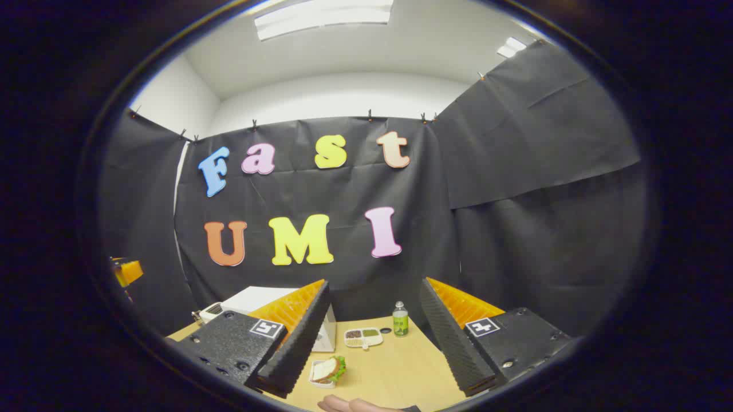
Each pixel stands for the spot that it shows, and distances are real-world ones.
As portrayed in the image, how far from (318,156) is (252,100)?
96.4 centimetres

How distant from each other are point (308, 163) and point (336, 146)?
0.657ft

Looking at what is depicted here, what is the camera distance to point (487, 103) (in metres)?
0.63

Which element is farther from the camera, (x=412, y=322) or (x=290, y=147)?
(x=290, y=147)

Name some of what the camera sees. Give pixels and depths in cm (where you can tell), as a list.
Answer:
- divided snack dish [363,337]: 60.4 cm
- oven [252,300]: 54.7 cm
- sandwich [327,369]
- small green bottle [400,320]: 58.4 cm

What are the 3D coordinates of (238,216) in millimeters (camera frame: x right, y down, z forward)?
(-744, 43, 849)

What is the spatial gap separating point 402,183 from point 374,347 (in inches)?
36.59

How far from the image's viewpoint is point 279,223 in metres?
0.90

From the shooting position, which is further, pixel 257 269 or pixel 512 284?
pixel 257 269

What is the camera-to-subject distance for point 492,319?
66 millimetres

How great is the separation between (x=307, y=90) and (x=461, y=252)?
5.776 feet

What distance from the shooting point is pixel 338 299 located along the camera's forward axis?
85.5cm

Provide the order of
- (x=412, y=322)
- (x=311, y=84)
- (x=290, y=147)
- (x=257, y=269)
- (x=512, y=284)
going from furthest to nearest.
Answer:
(x=311, y=84) > (x=290, y=147) > (x=257, y=269) > (x=412, y=322) > (x=512, y=284)

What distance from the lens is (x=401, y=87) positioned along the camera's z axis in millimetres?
1256

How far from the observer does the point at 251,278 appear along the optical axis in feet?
2.67

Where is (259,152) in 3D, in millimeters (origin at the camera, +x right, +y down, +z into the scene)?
(-668, -397, 920)

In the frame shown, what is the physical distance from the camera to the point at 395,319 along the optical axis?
0.59 m

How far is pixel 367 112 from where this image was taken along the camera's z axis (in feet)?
3.70
